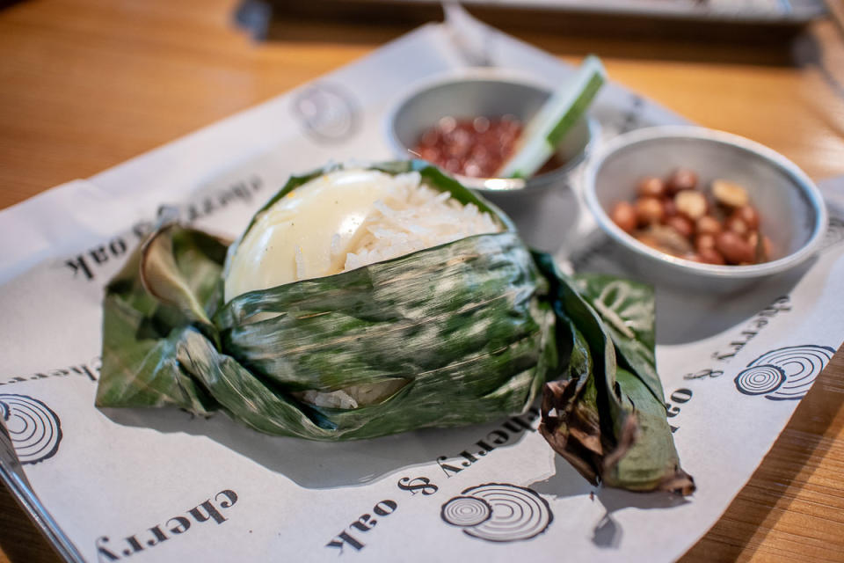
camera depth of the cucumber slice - 12.4 inches
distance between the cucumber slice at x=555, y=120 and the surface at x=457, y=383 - 5.0 inches
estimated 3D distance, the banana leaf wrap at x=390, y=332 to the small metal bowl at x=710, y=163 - 6.3 inches
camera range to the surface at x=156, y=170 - 12.5 inches
